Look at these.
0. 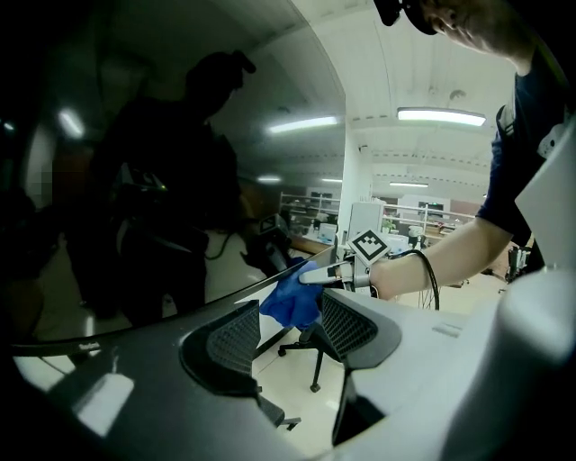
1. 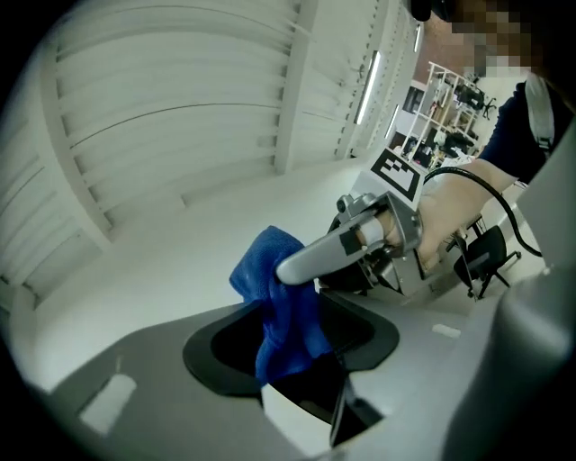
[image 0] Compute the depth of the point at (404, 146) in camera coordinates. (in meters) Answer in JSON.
{"value_m": 2.16}
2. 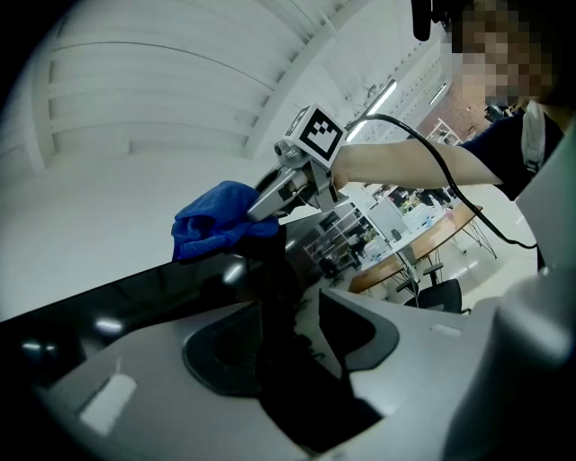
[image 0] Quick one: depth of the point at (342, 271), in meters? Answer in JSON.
{"value_m": 0.25}
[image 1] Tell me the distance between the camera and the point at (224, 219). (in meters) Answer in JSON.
{"value_m": 0.93}
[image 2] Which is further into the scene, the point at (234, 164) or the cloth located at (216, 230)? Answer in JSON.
{"value": "point at (234, 164)"}
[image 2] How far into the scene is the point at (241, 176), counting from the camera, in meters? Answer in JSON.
{"value_m": 1.09}
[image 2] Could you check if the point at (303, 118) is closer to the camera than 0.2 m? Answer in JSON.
{"value": true}
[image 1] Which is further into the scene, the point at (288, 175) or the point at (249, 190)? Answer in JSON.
{"value": "point at (288, 175)"}
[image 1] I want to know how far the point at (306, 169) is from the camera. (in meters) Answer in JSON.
{"value_m": 1.81}
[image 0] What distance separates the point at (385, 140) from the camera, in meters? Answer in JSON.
{"value_m": 2.19}
